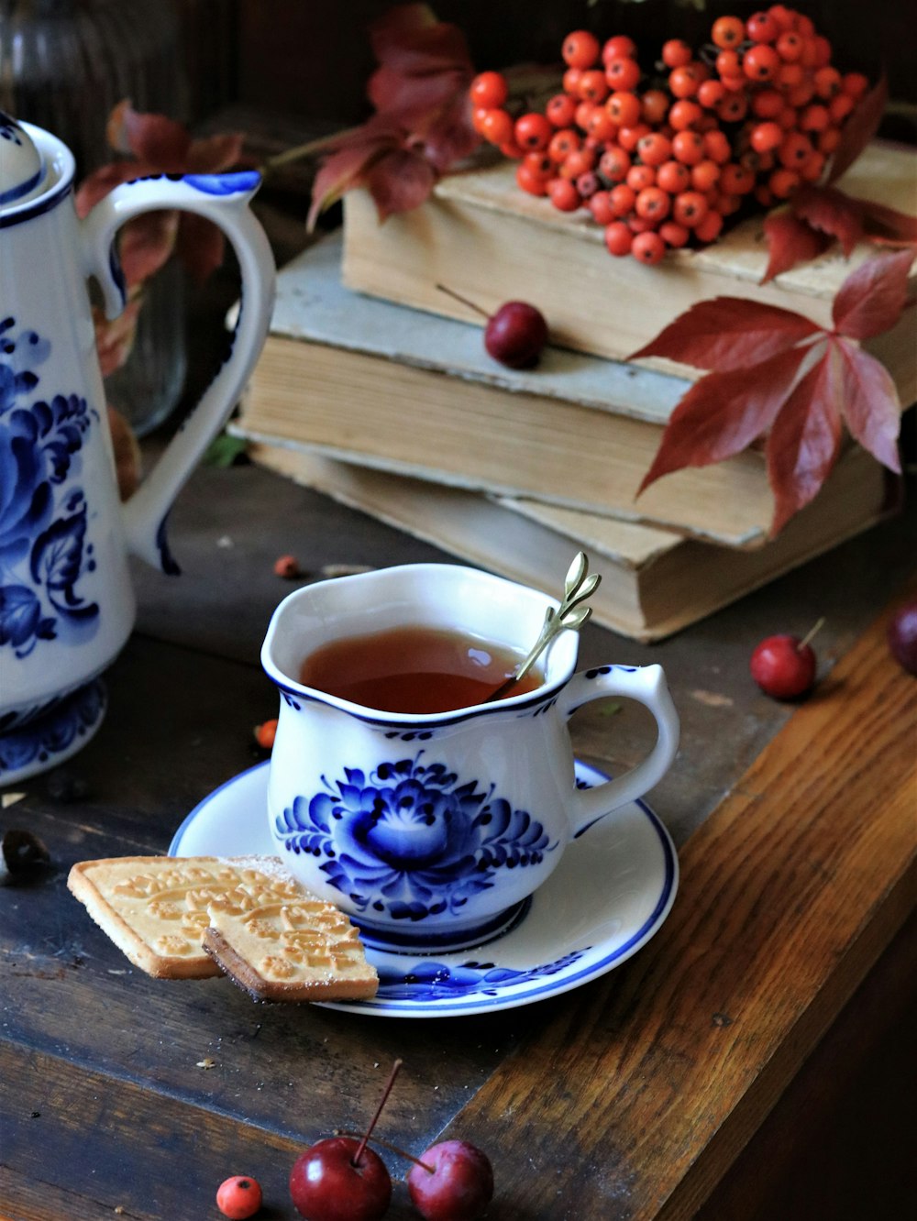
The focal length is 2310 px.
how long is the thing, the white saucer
Around 13.8cm, longest side.

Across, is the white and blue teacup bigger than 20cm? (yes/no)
no

